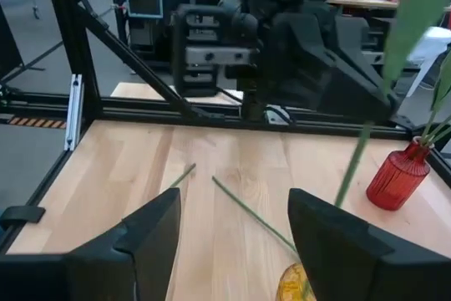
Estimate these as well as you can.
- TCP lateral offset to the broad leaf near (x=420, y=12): 8.1 cm right
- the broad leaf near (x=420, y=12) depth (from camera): 11.7 cm
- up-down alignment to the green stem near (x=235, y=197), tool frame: 17.6 cm down
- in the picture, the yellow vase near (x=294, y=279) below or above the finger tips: below
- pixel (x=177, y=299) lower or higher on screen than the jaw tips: lower
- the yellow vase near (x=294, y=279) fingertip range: 20.6 cm
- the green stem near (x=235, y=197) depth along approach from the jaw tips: 30.3 cm
